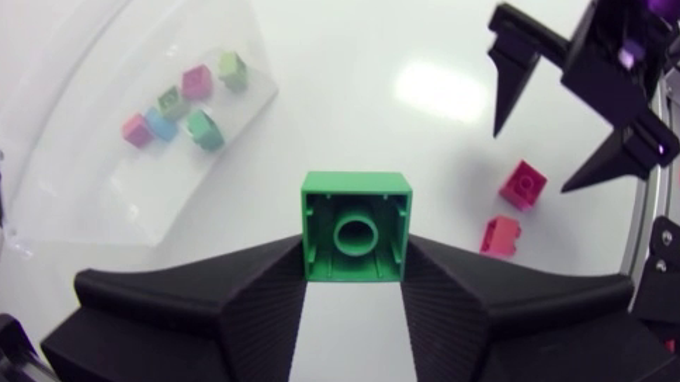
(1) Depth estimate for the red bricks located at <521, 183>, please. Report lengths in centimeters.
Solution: 24.7 centimeters
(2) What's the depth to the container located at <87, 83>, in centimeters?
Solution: 25.3 centimeters
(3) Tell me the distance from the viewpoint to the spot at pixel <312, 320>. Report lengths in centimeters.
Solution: 26.3 centimeters
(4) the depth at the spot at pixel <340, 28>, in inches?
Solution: 13.2 inches
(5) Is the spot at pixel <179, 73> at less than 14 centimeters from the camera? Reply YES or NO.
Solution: NO
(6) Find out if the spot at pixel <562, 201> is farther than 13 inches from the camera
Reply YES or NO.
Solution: NO
